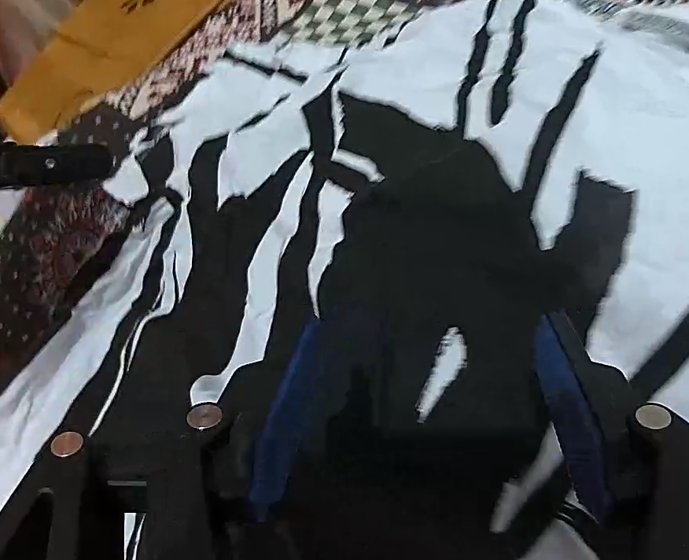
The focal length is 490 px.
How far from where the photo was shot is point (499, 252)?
167 mm

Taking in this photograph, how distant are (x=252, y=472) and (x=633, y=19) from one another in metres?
0.27

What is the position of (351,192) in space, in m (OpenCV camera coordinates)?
(0.003, -0.038, 0.210)

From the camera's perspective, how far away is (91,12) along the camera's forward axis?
589 millimetres

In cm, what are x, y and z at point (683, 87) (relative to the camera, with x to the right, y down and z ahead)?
(15.7, -8.6, 17.2)

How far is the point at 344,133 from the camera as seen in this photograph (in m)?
0.23

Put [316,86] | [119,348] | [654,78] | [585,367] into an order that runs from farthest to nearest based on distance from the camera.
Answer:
[316,86] > [119,348] > [654,78] > [585,367]

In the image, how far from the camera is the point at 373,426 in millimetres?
159

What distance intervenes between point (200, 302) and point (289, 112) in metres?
0.12

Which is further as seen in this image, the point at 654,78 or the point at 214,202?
the point at 214,202

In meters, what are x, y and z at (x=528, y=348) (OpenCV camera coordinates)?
(0.058, 0.023, 0.148)

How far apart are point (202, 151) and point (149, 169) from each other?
0.05 meters

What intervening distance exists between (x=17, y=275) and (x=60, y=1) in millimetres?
1377

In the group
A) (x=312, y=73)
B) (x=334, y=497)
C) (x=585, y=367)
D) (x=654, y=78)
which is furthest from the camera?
(x=312, y=73)

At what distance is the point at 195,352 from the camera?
0.668ft

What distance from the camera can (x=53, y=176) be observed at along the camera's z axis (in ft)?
0.68

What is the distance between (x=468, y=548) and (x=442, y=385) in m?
0.06

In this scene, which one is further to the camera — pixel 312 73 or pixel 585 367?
pixel 312 73

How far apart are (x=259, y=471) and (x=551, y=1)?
31.1 centimetres

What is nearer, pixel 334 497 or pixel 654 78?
pixel 334 497

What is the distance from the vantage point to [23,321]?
0.951ft

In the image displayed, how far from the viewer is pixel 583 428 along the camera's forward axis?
0.257 feet

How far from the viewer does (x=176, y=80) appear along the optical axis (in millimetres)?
358
